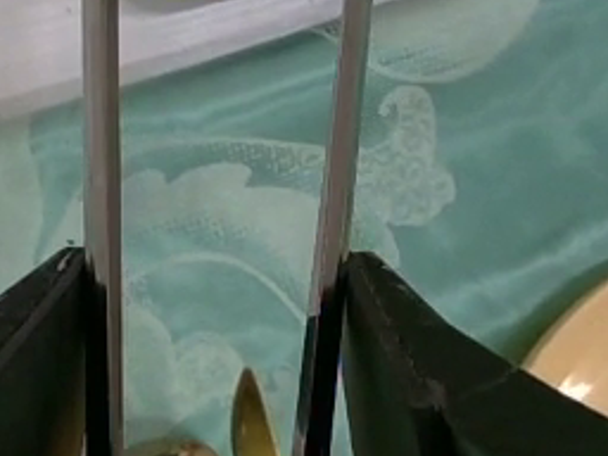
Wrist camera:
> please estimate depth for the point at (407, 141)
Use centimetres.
30.9 cm
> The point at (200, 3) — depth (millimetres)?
287 mm
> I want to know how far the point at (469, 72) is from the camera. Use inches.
12.2 in
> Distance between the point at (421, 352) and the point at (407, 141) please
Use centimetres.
21.4 cm
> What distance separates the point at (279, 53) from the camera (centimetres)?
28.8 cm
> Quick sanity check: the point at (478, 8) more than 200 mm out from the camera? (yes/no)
yes
